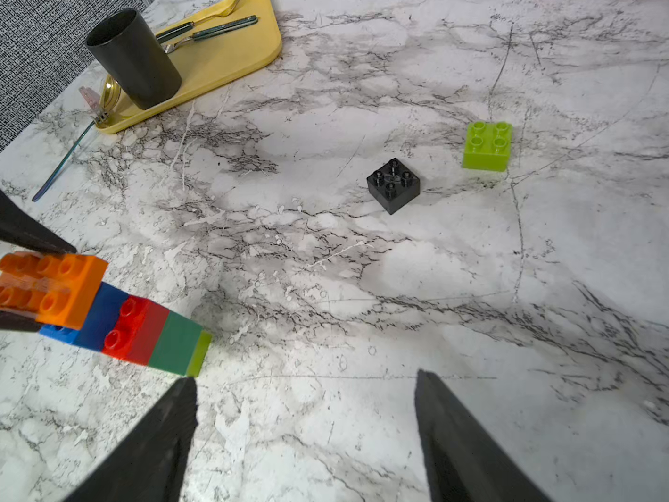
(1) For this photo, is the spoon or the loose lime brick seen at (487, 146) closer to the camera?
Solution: The loose lime brick.
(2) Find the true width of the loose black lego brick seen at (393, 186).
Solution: 3.6 cm.
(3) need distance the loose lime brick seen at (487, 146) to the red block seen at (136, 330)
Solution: 27.9 cm.
